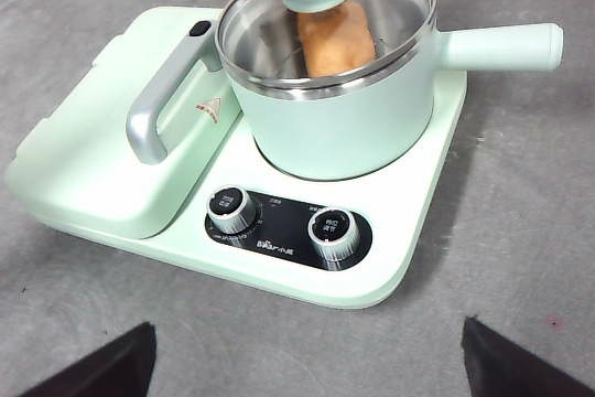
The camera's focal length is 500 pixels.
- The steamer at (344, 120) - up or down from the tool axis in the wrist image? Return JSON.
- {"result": "up"}
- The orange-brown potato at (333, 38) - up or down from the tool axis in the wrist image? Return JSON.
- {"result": "up"}
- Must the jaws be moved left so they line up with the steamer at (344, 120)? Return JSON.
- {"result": false}
